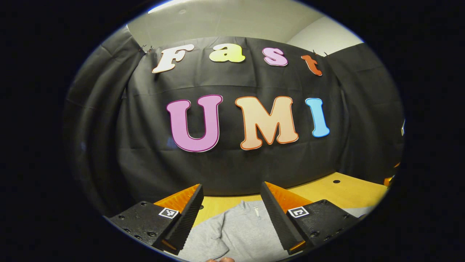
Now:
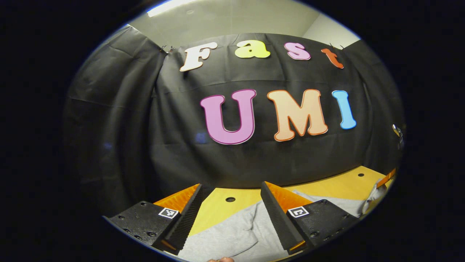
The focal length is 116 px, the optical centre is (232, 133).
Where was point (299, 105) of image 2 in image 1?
[268, 113]
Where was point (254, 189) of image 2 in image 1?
[222, 197]
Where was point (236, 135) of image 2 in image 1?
[201, 142]
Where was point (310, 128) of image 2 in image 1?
[279, 137]
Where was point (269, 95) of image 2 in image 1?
[236, 101]
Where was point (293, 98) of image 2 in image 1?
[262, 105]
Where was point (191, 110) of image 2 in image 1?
[158, 114]
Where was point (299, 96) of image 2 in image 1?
[269, 103]
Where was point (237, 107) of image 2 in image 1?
[203, 113]
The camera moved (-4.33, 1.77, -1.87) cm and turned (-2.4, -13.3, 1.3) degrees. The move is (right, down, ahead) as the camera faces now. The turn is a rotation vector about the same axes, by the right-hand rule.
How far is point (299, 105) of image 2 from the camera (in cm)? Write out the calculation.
Same point in image 1: (268, 113)
Lens distortion: too large to triangulate
Estimated depth ~ 53.8 cm
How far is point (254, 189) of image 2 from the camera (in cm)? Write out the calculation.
Same point in image 1: (222, 197)
Lens distortion: too large to triangulate
Estimated depth ~ 59.9 cm
